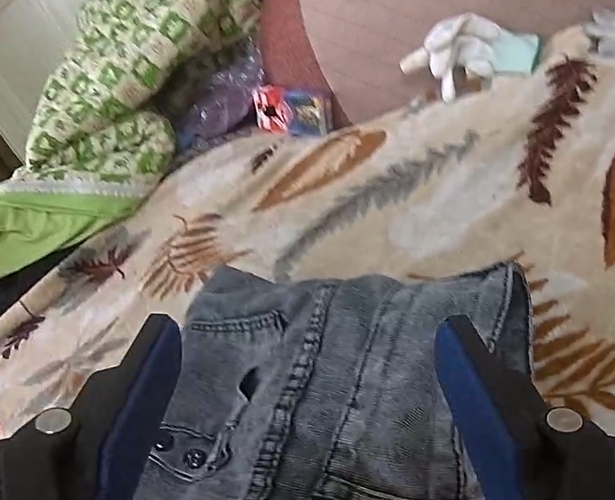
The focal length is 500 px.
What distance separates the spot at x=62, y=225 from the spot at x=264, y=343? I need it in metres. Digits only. 0.473
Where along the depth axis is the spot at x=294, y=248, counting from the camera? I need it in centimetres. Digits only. 47.1
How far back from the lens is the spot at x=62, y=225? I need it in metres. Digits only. 0.658
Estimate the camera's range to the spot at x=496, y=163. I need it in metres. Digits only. 0.406
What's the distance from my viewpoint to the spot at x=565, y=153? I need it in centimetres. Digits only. 36.8
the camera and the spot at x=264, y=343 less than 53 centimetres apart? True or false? true
